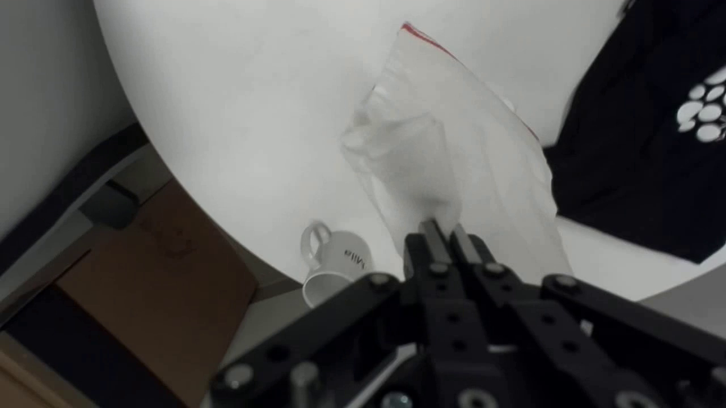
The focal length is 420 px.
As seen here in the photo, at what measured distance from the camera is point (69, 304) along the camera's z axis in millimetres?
1062

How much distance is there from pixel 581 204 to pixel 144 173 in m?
1.292

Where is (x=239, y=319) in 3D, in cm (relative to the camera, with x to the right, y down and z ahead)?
(-45.5, 42.1, 153.1)

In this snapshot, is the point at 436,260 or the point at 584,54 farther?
the point at 584,54

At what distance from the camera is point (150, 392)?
115.7cm

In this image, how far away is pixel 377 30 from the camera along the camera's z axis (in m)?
0.468

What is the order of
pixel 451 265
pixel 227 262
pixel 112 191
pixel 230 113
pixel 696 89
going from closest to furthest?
pixel 451 265 < pixel 696 89 < pixel 230 113 < pixel 112 191 < pixel 227 262

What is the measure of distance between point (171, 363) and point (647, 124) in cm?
130.5

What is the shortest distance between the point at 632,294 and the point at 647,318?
2.001 ft

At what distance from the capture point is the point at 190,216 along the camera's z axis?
149.5cm

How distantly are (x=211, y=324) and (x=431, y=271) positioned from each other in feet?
4.736

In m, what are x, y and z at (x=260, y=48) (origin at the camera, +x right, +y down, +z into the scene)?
(-0.123, -0.187, 0.497)

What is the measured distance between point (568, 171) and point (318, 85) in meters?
0.329

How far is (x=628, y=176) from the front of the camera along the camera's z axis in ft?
1.688

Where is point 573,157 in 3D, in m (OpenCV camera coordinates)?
(0.257, -0.059, 0.511)

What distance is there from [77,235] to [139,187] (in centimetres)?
21.7

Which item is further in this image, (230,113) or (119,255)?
(119,255)

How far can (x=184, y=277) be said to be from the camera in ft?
4.547

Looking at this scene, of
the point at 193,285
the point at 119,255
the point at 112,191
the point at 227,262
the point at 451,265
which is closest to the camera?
the point at 451,265

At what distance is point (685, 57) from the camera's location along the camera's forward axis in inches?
16.81

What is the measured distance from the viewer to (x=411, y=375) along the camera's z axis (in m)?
0.090

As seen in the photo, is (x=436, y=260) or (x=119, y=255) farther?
(x=119, y=255)

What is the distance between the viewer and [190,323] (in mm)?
1344
